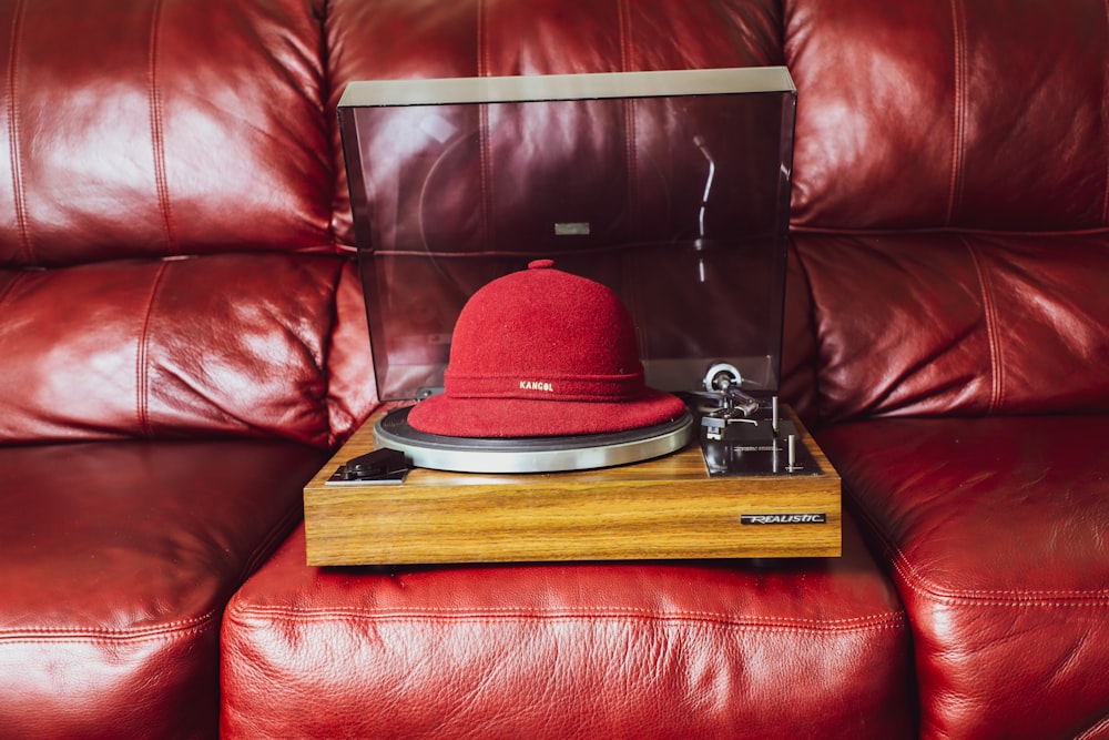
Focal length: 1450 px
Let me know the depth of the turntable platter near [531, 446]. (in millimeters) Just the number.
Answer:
1221
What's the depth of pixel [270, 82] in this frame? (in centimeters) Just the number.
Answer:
170.3
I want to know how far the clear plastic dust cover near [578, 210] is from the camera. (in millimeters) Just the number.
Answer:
1499
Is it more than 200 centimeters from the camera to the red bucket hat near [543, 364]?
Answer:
No.
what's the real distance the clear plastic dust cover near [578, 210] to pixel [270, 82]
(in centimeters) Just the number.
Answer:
44.6
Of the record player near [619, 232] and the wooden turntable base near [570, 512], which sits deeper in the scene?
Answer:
record player
